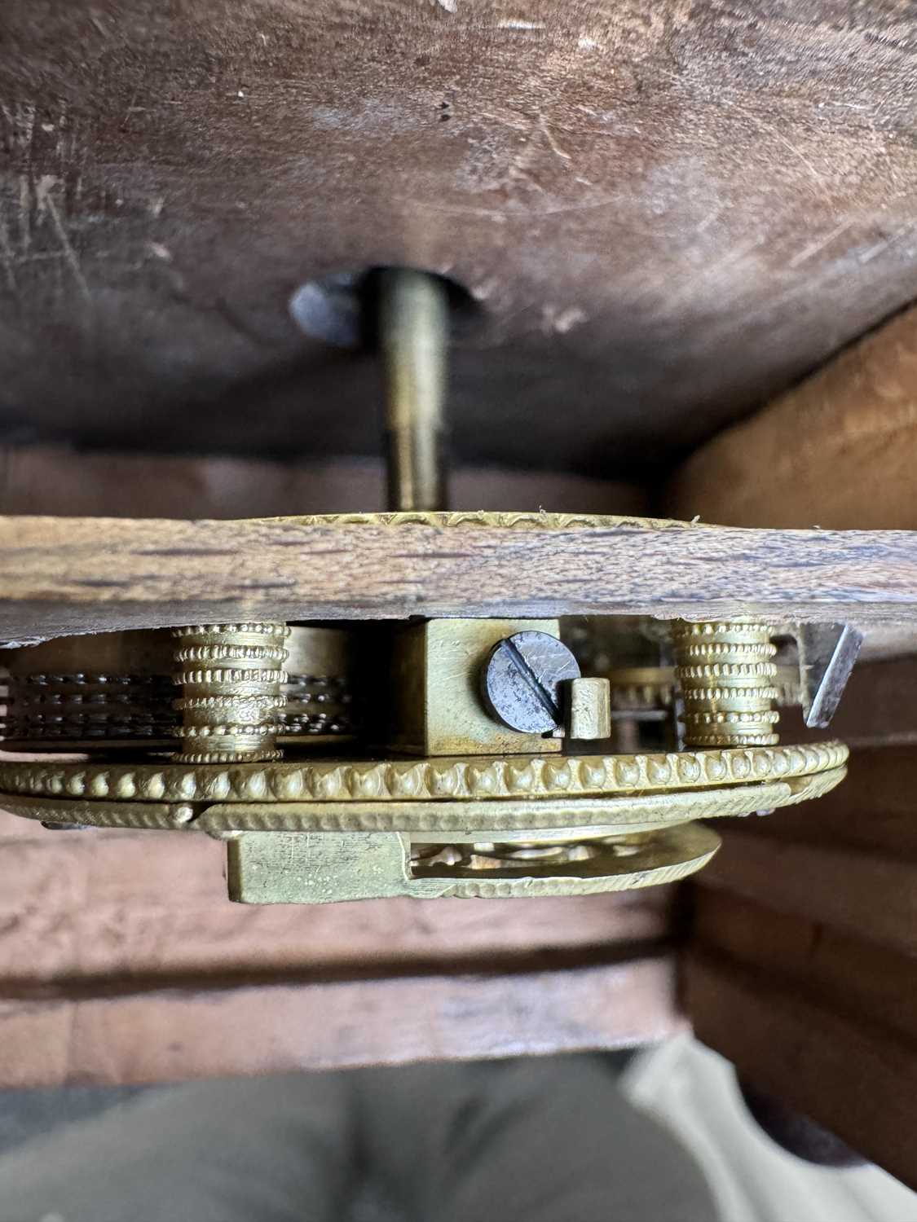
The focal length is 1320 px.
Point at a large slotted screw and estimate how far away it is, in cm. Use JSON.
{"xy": [528, 682], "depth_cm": 6.4}
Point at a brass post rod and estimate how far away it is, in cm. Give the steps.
Pixel: (413, 385)
Edges: (408, 268), (418, 507)
Size in pixels = sqrt((418 - 408)^2 + (507 - 268)^2) = 239 px
Physical size ≈ 1.6 cm
Distance = focal length * physical size / size in pixels = 1320 * 1.6 / 239 = 8.8 cm
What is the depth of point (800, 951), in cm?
10.4
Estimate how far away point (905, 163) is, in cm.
7.1
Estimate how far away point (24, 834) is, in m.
0.108
